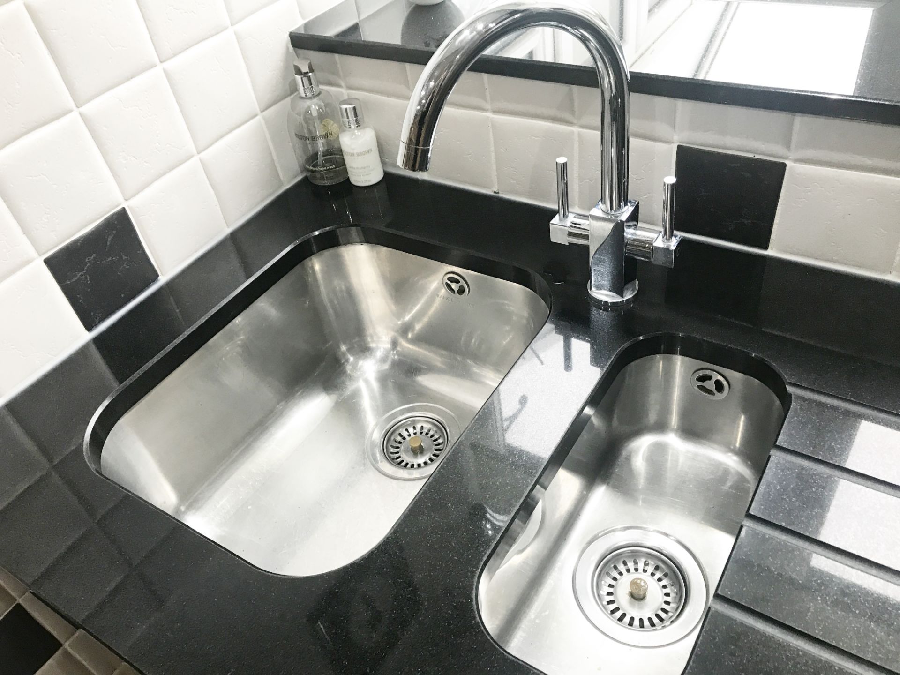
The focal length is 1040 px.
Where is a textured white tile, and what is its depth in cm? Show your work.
Pixel: (138, 131)
Opposite edges: (133, 79), (146, 186)
Apparent span = sqrt((146 - 133)**2 + (186 - 79)**2) = 108 px
Physical span ~ 10.5 cm
Depth = focal length * physical span / apparent span = 1040 * 10.5 / 108 = 101.1 cm
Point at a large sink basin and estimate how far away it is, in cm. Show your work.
Pixel: (318, 397)
Opposite edges: (146, 498), (531, 274)
Apparent span = sqrt((531 - 146)**2 + (498 - 274)**2) = 445 px
Physical span ~ 46.7 cm
Depth = focal length * physical span / apparent span = 1040 * 46.7 / 445 = 109.1 cm
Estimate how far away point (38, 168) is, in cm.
94.1
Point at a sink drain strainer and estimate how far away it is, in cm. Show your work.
Pixel: (641, 587)
Opposite edges: (578, 562), (702, 614)
Apparent span = sqrt((702 - 578)**2 + (614 - 562)**2) = 134 px
Physical span ~ 11.8 cm
Depth = focal length * physical span / apparent span = 1040 * 11.8 / 134 = 91.6 cm
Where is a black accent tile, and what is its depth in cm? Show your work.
Pixel: (102, 268)
Opposite edges: (72, 308), (133, 223)
Apparent span = sqrt((133 - 72)**2 + (308 - 223)**2) = 105 px
Physical span ~ 10.3 cm
Depth = focal length * physical span / apparent span = 1040 * 10.3 / 105 = 102.0 cm
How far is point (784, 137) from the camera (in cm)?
90.3
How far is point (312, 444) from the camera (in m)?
1.096
